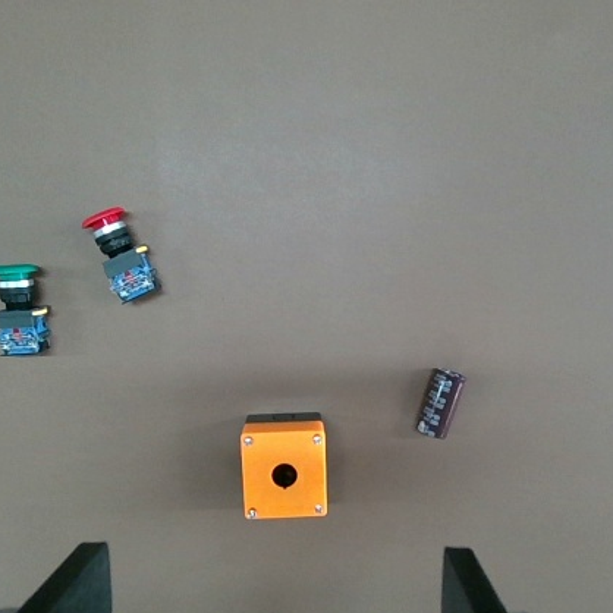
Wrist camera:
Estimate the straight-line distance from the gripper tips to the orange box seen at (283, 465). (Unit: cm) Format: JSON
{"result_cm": 33.8}
